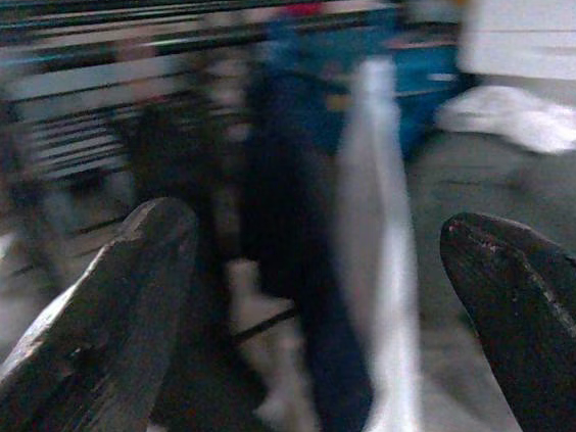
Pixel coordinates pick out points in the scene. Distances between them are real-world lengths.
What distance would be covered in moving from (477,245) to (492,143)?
0.82 meters

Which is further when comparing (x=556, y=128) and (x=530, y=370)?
(x=556, y=128)

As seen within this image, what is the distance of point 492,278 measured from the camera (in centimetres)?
7.9

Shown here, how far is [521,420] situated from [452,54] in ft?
3.23

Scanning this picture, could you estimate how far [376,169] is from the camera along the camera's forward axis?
458mm

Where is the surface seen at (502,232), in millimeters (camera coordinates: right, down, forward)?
(42, 3, 81)

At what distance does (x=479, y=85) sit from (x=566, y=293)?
988 millimetres

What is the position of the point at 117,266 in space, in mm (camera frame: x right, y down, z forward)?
(-29, 8, 71)

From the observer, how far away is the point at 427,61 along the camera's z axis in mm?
876

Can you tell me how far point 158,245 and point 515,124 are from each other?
84.5cm

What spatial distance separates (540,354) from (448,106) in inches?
35.48

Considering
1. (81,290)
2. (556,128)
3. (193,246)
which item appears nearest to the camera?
(81,290)

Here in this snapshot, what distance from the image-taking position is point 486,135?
2.690 ft

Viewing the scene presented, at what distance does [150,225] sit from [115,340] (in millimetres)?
26

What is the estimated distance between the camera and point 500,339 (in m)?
0.08

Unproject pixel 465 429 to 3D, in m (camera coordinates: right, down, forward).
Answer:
(0.391, 0.470, 0.918)

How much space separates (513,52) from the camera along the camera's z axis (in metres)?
0.82

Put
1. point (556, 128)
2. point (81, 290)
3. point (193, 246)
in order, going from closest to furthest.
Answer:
1. point (81, 290)
2. point (193, 246)
3. point (556, 128)

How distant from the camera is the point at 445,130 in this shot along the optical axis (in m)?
0.89

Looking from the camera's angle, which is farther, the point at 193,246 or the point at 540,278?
the point at 193,246

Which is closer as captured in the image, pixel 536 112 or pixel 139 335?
pixel 139 335

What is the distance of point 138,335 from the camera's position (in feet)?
0.22

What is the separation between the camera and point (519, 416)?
76 millimetres
